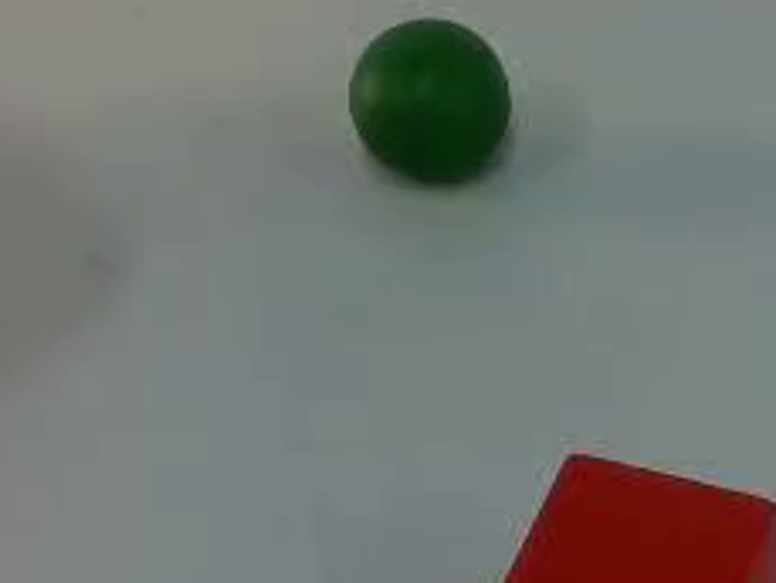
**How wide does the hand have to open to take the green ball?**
4.4 cm

